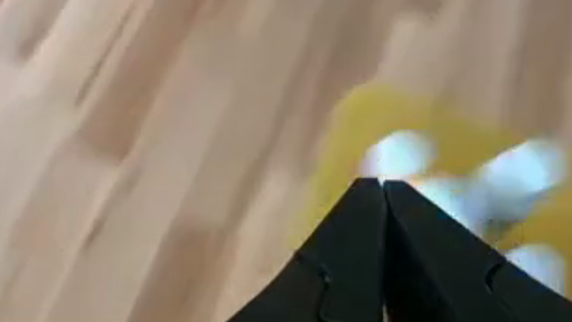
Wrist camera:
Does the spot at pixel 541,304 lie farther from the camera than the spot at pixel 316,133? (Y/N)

N

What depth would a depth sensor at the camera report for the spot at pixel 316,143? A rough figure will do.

16 in

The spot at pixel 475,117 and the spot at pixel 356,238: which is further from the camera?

the spot at pixel 475,117

